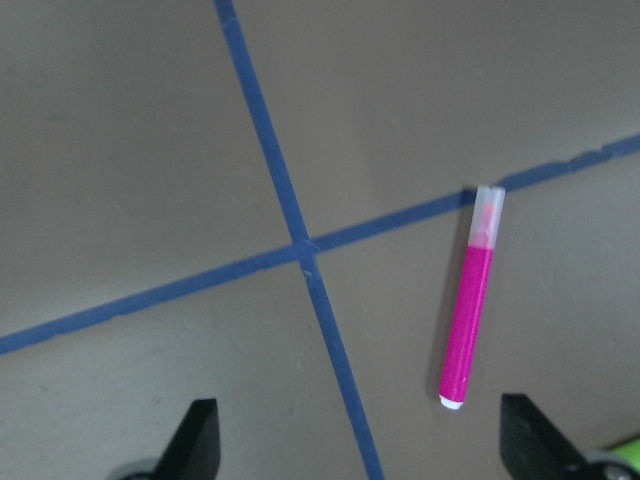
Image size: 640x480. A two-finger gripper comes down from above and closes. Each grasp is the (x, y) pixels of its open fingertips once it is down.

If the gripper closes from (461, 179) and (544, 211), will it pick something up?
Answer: No

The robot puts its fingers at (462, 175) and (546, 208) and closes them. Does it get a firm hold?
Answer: No

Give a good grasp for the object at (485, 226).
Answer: [[439, 293], [498, 302]]

